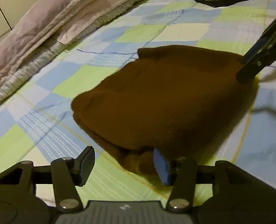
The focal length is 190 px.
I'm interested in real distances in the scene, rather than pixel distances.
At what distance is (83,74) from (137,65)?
0.709ft

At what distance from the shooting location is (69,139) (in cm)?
31.7

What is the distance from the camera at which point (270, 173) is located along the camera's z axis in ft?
0.518

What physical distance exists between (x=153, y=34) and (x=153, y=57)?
23.6 centimetres

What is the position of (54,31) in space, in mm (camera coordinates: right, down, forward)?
(-357, -347, 694)

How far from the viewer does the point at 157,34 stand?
21.23 inches

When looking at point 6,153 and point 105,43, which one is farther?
point 105,43

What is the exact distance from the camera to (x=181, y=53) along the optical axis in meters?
0.320

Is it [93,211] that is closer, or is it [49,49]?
[93,211]

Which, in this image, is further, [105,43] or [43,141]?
[105,43]

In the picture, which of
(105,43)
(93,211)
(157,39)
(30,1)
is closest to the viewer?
(93,211)

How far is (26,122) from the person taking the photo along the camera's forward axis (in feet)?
1.382

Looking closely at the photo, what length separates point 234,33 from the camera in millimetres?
390

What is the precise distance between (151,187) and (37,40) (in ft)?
2.433

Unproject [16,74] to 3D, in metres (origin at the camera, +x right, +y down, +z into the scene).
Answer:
(-0.479, -0.145, 0.613)

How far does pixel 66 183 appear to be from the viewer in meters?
0.073

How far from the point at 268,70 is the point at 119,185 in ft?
0.986

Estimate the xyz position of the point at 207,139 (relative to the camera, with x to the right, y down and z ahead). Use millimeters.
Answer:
(84, 34, 212)

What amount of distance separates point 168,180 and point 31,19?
2.897ft

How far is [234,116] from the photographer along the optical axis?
229mm

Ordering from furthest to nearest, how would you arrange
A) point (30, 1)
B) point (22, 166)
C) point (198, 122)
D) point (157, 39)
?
1. point (30, 1)
2. point (157, 39)
3. point (198, 122)
4. point (22, 166)

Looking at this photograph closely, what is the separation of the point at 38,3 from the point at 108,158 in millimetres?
915

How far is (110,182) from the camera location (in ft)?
0.735
